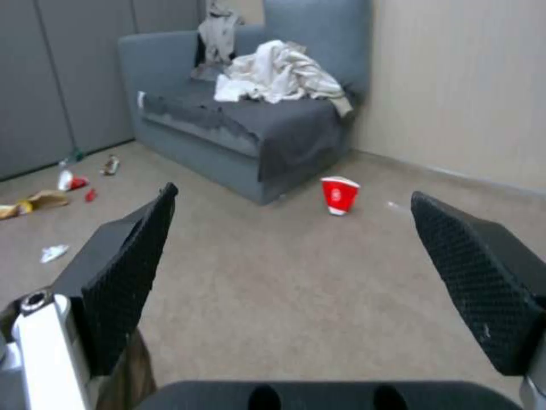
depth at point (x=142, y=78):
72 in
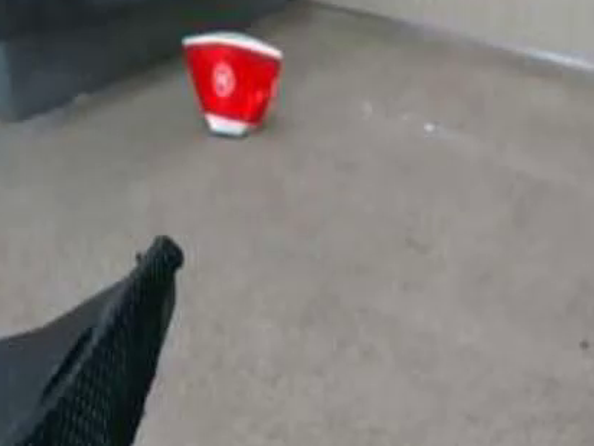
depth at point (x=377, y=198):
37 in
